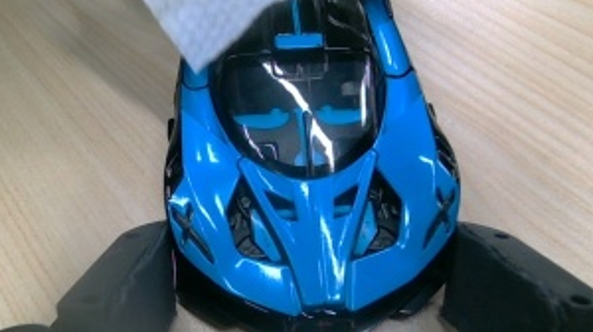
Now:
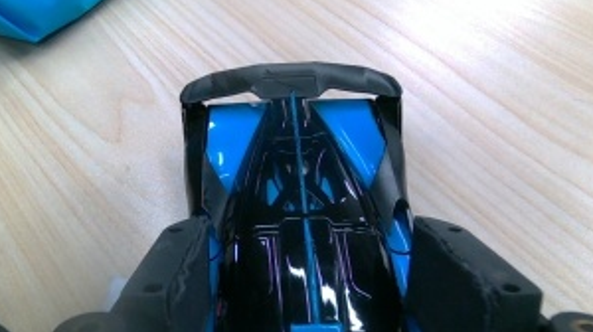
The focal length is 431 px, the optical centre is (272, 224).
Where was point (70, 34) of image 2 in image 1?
out of view
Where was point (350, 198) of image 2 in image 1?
out of view
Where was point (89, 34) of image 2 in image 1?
out of view
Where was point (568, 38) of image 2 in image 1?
out of view
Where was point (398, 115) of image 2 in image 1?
out of view
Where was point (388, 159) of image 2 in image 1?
out of view
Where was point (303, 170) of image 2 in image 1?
out of view
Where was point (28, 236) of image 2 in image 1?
[34, 60]
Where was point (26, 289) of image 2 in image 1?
[34, 98]
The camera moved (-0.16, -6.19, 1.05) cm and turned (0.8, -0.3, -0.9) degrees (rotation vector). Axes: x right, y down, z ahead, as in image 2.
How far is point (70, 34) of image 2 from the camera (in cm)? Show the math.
Match in image 1: out of view, so can't triangulate
Depth ≈ 20.1 cm
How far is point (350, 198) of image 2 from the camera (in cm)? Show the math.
Match in image 1: out of view, so can't triangulate
Depth ≈ 10.0 cm
